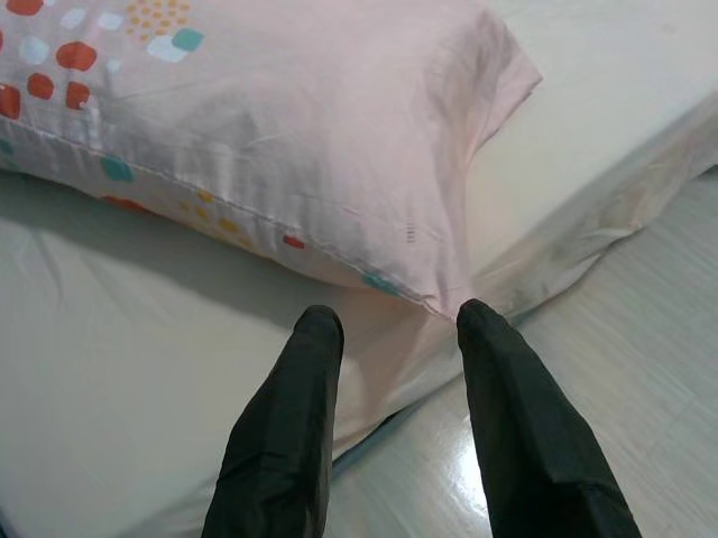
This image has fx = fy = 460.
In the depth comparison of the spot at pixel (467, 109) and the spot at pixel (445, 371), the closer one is the spot at pixel (467, 109).
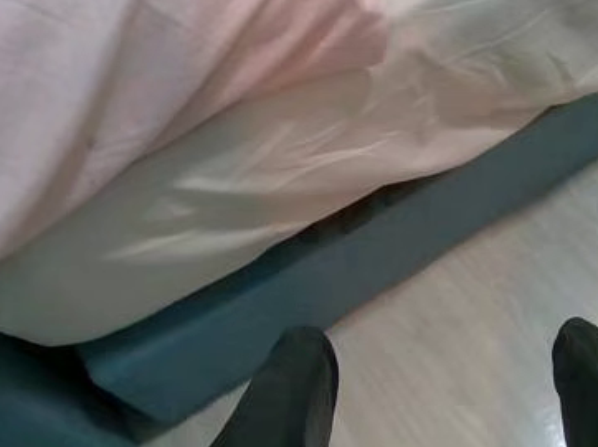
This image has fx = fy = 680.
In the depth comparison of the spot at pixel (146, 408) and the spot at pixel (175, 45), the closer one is the spot at pixel (175, 45).
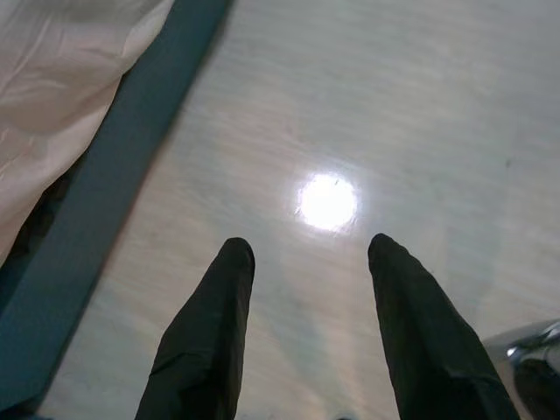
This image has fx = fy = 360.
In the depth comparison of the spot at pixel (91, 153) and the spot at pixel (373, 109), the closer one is the spot at pixel (91, 153).
